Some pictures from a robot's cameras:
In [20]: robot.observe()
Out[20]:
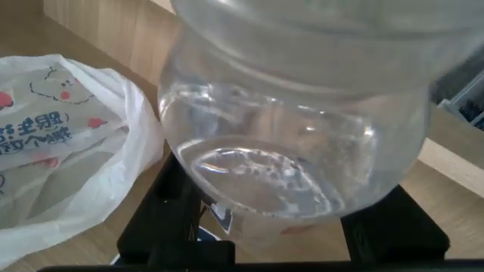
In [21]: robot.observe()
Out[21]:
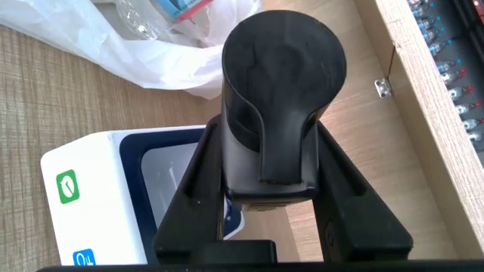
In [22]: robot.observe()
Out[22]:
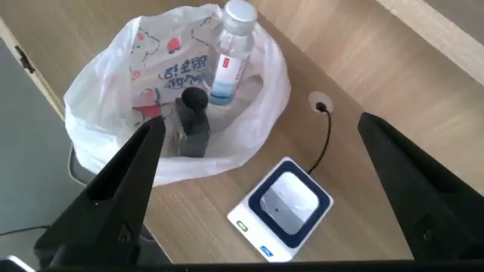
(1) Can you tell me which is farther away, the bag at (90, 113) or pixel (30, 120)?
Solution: pixel (30, 120)
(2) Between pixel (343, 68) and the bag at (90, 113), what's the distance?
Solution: 45.5 cm
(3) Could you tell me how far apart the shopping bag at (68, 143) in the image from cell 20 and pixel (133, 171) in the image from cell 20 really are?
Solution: 15.1 cm
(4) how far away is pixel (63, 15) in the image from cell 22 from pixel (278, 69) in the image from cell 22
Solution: 39.8 cm
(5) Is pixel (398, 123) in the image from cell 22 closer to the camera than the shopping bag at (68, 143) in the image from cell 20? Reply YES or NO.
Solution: NO
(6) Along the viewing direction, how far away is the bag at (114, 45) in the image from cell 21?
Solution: 17.0 cm
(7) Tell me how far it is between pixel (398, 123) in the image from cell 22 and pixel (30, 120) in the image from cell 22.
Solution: 130.9 cm
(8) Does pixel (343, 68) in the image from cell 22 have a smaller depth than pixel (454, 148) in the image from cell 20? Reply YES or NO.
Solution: NO
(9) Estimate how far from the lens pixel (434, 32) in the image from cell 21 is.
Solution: 130.3 cm
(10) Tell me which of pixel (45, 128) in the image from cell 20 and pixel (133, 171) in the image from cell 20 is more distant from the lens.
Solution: pixel (45, 128) in the image from cell 20
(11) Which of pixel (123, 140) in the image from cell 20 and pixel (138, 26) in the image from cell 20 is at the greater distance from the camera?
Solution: pixel (138, 26) in the image from cell 20
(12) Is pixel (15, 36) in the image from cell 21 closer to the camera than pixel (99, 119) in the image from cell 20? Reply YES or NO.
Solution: YES
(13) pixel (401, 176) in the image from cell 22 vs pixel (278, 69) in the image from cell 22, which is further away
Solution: pixel (278, 69) in the image from cell 22
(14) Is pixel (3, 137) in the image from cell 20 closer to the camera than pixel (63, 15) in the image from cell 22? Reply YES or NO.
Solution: YES
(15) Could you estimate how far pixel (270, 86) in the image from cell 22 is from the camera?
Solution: 39.5 cm
